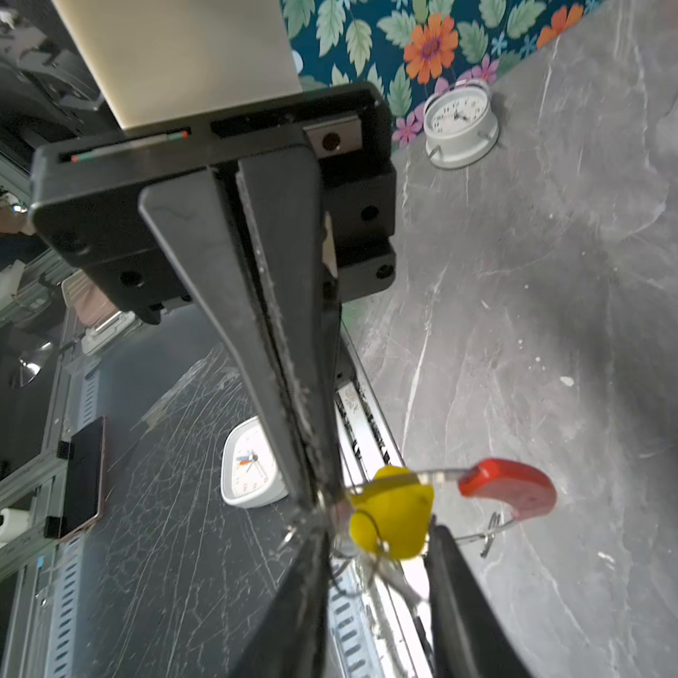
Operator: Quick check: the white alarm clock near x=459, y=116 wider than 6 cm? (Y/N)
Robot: Y
